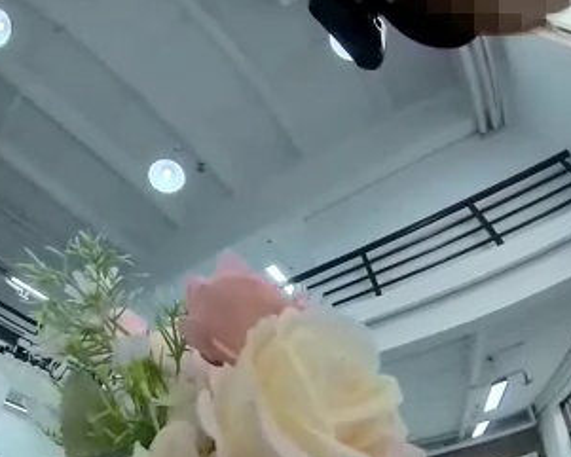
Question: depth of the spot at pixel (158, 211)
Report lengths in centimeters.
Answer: approximately 577.8cm

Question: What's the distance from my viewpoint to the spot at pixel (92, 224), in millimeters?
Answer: approximately 5508mm

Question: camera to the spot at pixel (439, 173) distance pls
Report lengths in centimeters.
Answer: approximately 414.9cm

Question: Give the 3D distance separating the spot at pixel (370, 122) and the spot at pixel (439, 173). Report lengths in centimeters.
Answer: approximately 149.6cm

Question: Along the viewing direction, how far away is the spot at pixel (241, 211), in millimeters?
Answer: approximately 5380mm

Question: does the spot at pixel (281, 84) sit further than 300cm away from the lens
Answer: yes

